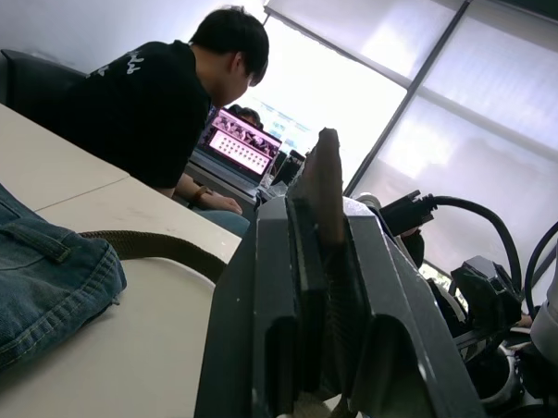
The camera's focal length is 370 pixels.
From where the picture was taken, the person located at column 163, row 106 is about 33.7 inches away.
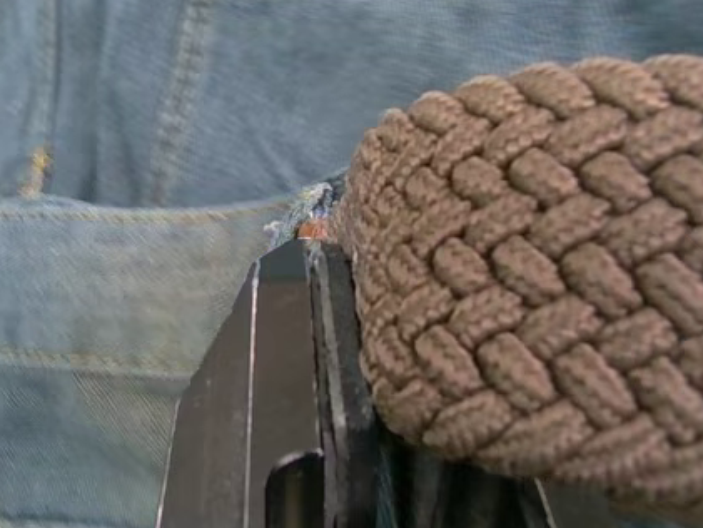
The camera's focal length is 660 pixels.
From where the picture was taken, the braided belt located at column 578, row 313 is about 2.3 inches away.
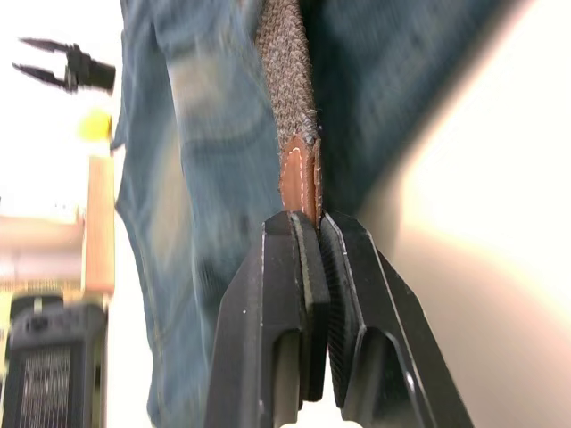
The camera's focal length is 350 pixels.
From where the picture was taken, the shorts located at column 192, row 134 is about 6.8 inches away.
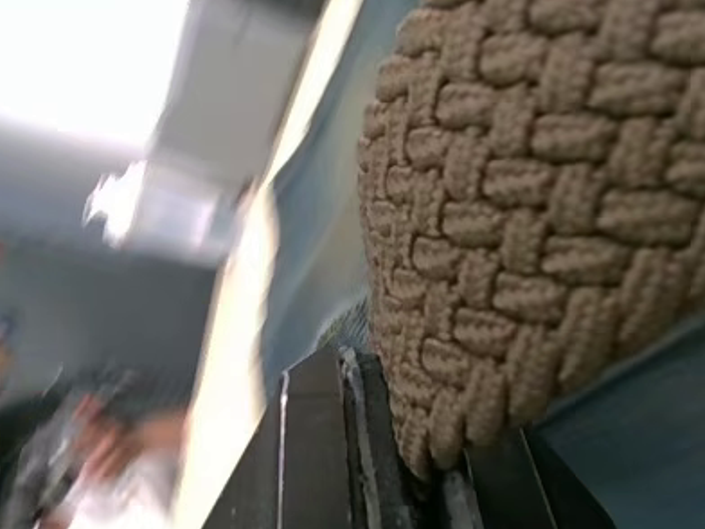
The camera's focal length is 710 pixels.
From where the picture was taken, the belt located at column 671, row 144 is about 2.3 inches away.
